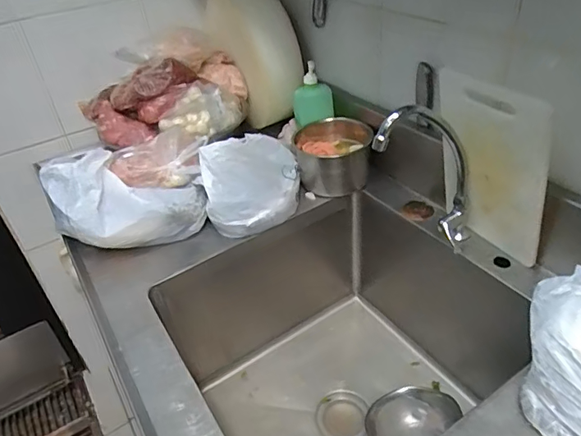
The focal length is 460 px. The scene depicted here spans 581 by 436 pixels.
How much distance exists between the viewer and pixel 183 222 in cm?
92.8

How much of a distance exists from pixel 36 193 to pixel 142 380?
87.5 cm

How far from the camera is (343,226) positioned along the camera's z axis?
1.107 meters

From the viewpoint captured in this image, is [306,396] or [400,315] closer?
[306,396]

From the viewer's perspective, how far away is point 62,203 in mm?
906

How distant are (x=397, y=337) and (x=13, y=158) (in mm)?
1077

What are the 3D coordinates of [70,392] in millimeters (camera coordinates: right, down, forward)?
(-777, 614, 1635)

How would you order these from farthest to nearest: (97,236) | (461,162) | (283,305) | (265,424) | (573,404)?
(283,305), (265,424), (97,236), (461,162), (573,404)

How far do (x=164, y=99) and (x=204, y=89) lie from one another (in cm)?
9.6

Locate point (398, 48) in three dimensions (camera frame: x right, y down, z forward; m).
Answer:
(0.237, -0.373, 1.013)

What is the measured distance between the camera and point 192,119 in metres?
1.045

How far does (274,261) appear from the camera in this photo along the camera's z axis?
1.014 m

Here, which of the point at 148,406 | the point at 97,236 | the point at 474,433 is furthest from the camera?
the point at 97,236

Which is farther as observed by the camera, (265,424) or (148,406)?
(265,424)

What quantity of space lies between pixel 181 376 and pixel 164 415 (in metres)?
0.063

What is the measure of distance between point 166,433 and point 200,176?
485mm

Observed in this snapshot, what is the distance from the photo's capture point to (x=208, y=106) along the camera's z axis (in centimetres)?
105.6

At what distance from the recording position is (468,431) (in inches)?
23.08

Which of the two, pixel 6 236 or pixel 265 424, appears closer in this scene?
pixel 265 424

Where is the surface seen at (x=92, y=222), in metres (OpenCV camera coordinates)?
(-0.368, 0.008, 0.859)

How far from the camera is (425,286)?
43.85 inches

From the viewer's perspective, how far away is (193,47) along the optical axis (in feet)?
3.832

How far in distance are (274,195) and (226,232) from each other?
0.126 meters
